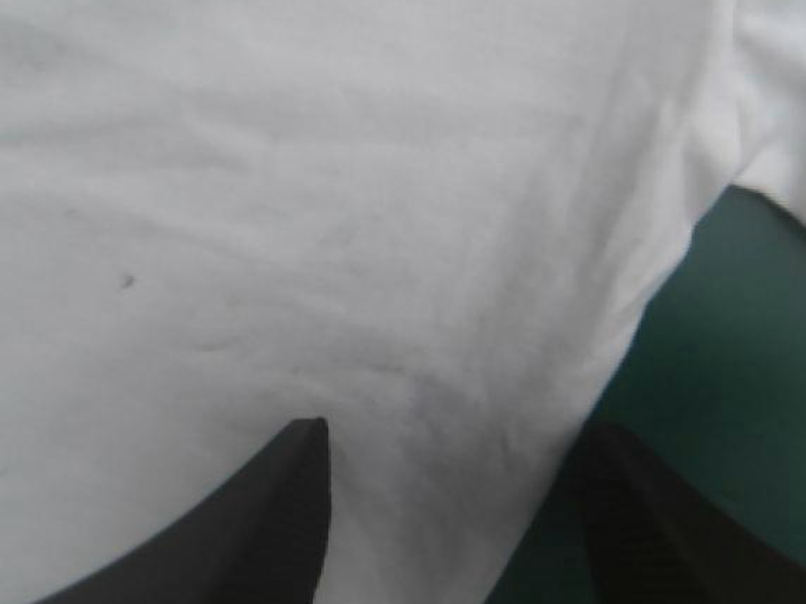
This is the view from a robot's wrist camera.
the cloth near (386, 209) offset left or right of the gripper (centimetres; positive means right) = -1.3
the cloth near (386, 209) forward distance from tips along the approach axis (centimetres) = 2.6
